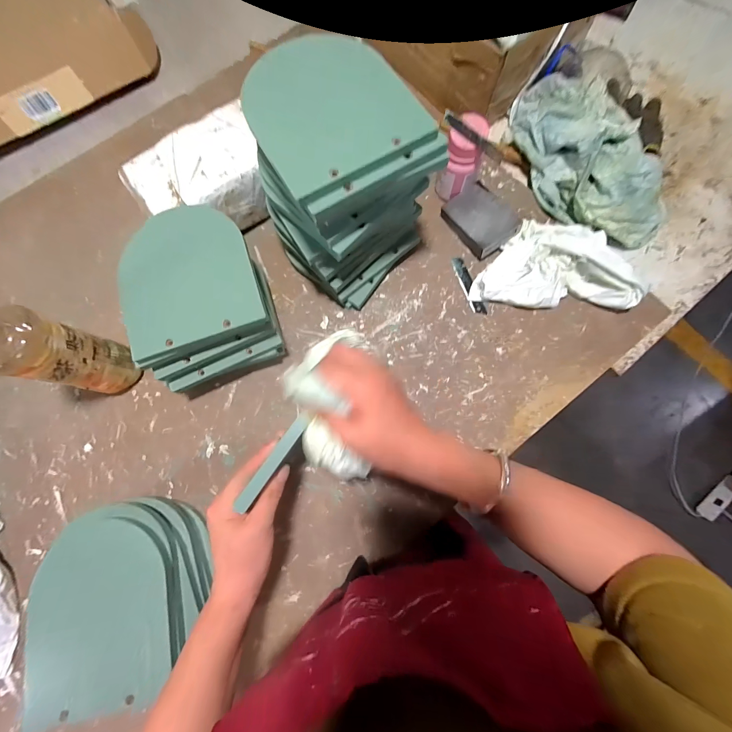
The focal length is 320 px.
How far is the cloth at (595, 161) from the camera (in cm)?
48.1
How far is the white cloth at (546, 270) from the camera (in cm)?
45.4
